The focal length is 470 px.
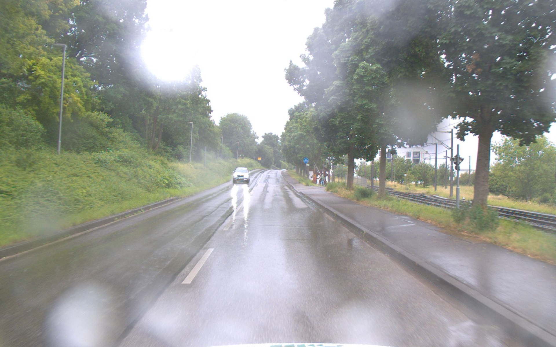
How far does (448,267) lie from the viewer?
23.3 feet

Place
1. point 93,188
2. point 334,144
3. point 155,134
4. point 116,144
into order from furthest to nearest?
point 155,134 > point 116,144 > point 334,144 > point 93,188

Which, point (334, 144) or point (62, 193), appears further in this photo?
point (334, 144)

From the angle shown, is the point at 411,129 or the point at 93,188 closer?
the point at 93,188

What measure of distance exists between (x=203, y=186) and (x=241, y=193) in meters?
16.9

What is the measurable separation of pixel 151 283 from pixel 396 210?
449 inches

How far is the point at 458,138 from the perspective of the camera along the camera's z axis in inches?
513

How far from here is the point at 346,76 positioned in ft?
78.7

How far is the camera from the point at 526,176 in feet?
225

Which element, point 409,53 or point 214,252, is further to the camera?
point 409,53

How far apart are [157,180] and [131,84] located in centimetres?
1261

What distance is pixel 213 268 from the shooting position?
24.1ft

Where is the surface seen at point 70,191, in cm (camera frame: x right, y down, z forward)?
(-670, 64, 1478)

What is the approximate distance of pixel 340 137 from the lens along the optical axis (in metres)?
30.2

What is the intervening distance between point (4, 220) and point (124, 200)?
8238 millimetres

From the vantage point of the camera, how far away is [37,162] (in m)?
15.4

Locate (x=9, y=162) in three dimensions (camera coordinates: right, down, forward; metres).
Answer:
(-8.44, -0.23, 14.43)

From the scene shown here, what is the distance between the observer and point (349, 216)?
1520 centimetres

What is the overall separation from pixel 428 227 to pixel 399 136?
1004 cm

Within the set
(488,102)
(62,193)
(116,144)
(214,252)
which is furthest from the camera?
(116,144)

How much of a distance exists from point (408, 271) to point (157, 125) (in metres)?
52.8

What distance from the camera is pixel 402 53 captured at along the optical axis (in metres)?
12.3

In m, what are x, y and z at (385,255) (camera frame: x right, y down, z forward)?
(1.93, 1.52, 8.76)
